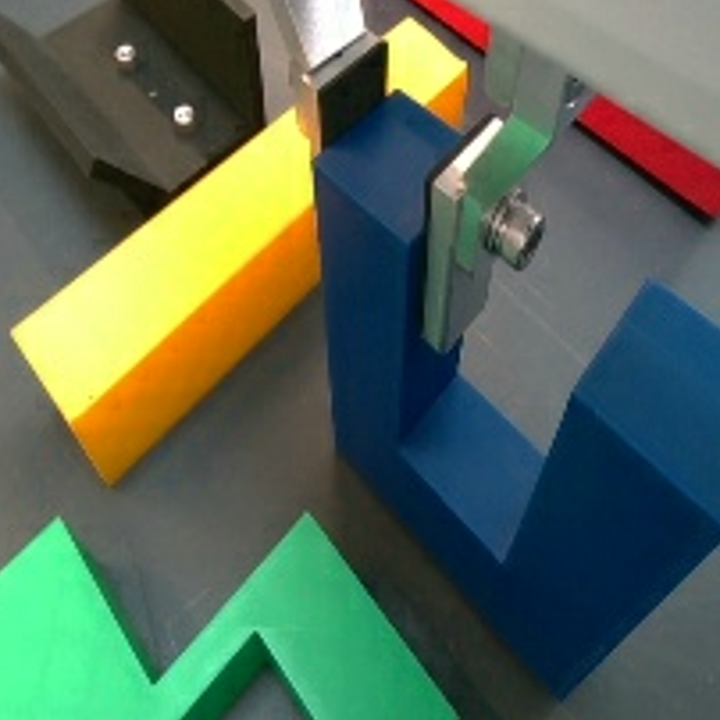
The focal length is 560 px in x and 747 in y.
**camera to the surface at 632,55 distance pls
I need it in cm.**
6.4 cm

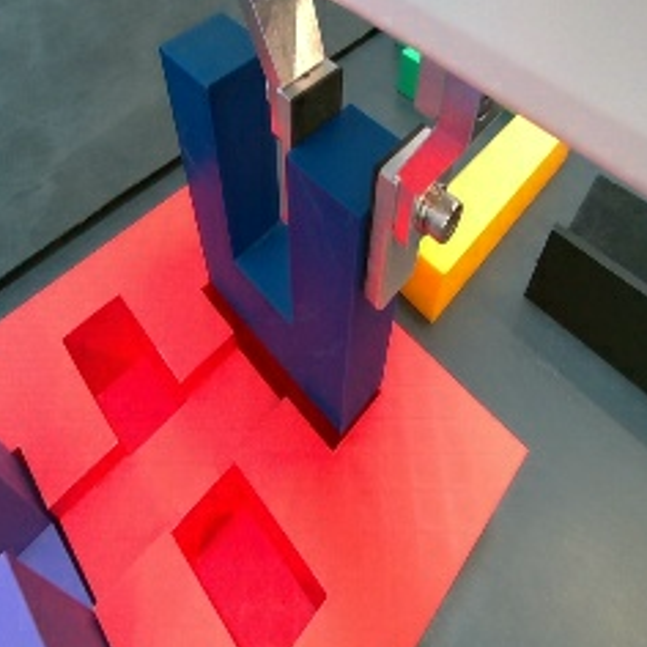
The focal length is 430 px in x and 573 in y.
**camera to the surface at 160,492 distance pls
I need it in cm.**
19.6 cm

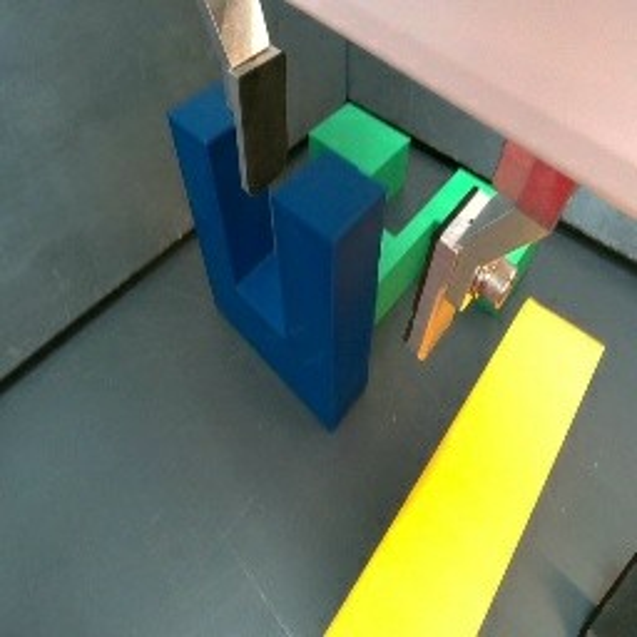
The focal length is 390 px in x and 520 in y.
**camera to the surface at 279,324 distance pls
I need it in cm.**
19.6 cm

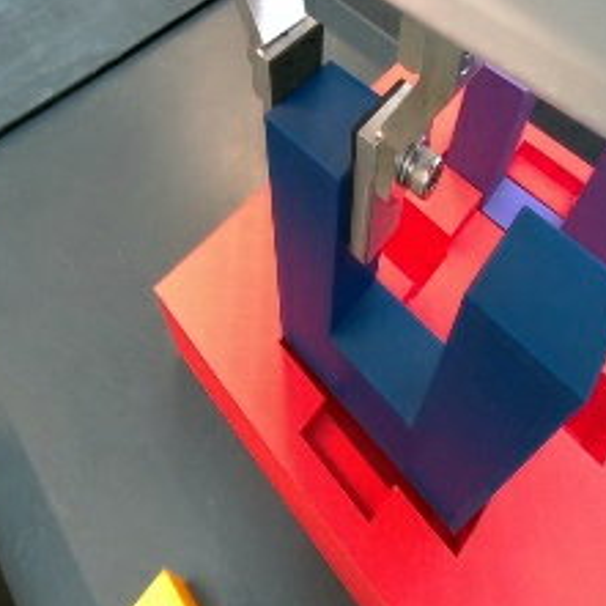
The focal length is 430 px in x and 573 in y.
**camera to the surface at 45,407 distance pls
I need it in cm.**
25.3 cm

